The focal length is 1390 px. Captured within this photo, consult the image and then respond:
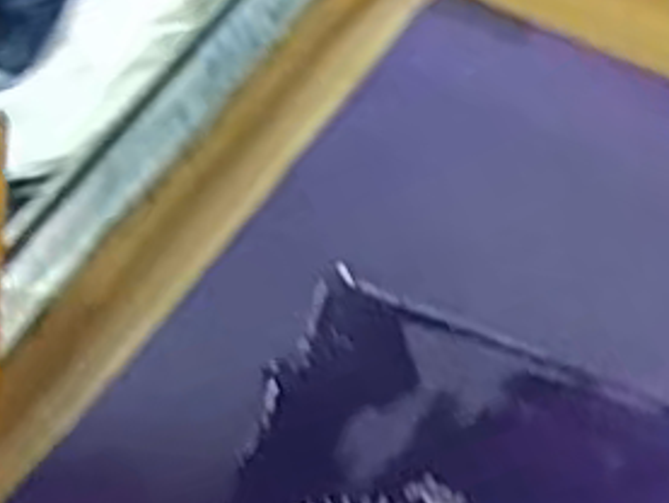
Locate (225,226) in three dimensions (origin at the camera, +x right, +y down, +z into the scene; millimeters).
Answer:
(-46, -11, 587)

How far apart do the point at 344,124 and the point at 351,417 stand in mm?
144

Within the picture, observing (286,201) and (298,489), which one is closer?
(298,489)

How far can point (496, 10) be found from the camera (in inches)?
24.68

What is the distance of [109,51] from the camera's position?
1.119 meters

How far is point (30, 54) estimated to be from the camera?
1124mm

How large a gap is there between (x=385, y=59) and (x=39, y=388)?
209mm

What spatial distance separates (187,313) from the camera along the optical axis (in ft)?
1.877

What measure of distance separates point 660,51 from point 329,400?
0.747ft

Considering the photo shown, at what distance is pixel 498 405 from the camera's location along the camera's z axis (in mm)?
510

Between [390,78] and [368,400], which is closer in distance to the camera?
[368,400]

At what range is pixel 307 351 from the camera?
53.8 cm

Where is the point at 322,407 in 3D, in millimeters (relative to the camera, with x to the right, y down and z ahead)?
(-5, 58, 522)

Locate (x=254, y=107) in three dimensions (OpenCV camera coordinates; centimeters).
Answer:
(-3.4, -6.2, 59.8)

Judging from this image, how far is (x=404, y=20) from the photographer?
0.628 metres

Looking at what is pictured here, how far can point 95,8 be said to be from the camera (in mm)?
1103

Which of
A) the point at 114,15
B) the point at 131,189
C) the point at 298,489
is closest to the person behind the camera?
the point at 298,489

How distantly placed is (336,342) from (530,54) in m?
0.162

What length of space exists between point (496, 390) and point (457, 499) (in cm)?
4.5

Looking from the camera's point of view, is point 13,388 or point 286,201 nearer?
point 13,388

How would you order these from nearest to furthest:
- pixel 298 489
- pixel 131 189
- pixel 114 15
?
1. pixel 298 489
2. pixel 131 189
3. pixel 114 15

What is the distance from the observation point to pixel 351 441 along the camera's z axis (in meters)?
0.514

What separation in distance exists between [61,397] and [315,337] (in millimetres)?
103
